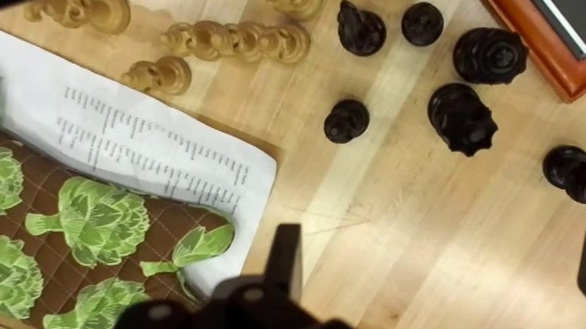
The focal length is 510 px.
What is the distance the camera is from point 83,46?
407mm

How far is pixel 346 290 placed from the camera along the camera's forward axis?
1.296 ft

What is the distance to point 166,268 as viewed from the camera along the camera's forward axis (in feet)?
1.310

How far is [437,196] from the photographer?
0.363 m

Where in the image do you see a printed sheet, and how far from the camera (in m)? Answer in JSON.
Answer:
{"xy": [182, 150], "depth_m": 0.403}

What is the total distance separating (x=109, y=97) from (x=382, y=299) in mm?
259

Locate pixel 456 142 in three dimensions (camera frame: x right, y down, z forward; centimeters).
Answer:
(8.1, -1.1, 24.8)

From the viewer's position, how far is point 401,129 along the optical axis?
0.360m

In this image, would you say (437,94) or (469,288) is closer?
(437,94)

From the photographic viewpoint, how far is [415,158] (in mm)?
361

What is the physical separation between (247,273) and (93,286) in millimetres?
121

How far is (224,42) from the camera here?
314mm

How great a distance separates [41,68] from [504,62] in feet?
1.121

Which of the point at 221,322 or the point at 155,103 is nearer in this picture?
the point at 221,322

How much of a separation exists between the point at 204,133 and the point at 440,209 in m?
0.183

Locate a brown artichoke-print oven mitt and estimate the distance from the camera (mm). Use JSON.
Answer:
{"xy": [49, 229], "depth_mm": 421}

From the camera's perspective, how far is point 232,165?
39.2cm

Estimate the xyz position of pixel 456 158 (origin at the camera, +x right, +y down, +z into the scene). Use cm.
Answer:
(11.6, -0.4, 35.4)

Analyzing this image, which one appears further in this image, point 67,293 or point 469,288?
point 67,293
